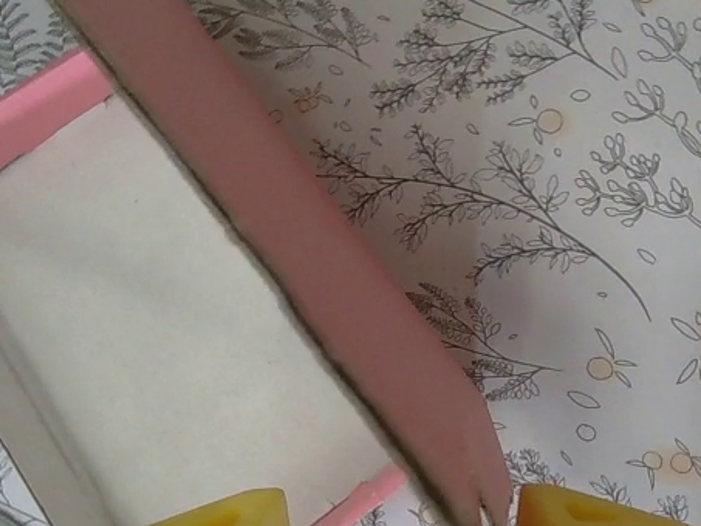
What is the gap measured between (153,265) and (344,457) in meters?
0.113

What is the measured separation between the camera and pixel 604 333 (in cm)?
20.2

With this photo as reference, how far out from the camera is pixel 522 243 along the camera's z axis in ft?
0.703

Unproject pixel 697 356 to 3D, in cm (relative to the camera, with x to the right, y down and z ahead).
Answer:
(11.6, 3.1, 19.2)

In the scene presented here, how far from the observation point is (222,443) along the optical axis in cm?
24.5

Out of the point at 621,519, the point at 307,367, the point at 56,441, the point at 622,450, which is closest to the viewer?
the point at 621,519

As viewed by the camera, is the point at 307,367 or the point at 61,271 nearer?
the point at 307,367

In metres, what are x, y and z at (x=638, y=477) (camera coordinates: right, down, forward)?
(0.097, 0.073, 0.195)

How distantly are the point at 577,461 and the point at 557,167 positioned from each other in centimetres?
10.4

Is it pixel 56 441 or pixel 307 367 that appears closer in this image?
pixel 307 367

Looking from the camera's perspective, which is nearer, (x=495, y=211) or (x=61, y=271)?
(x=495, y=211)

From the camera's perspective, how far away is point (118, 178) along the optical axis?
27.0 cm

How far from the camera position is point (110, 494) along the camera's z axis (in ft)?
0.859

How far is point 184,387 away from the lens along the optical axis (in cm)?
25.3

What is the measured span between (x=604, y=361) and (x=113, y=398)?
0.200m

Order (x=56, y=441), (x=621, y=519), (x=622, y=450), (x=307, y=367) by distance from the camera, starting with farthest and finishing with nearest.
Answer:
(x=56, y=441) → (x=307, y=367) → (x=622, y=450) → (x=621, y=519)

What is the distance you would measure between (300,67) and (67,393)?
0.568ft

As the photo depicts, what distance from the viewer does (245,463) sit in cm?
24.1

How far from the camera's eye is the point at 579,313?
20.6cm

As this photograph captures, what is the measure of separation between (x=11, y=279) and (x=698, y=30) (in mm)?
299

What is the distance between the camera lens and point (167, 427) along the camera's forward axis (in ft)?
0.834

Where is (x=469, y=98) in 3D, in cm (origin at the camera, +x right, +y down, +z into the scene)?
(4.5, -6.2, 22.5)
